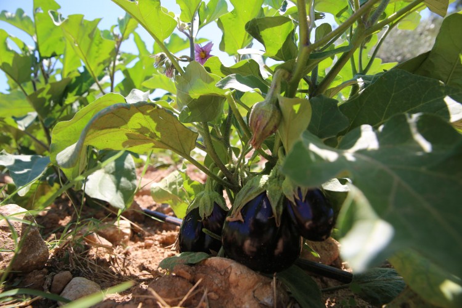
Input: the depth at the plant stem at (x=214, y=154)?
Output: ~0.681 m
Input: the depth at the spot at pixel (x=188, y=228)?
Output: ~0.644 m
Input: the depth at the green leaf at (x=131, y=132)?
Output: ~0.636 m
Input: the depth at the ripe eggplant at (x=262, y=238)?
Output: ~0.542 m
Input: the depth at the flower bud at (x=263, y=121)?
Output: ~0.519 m
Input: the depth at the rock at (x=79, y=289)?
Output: ~0.603 m
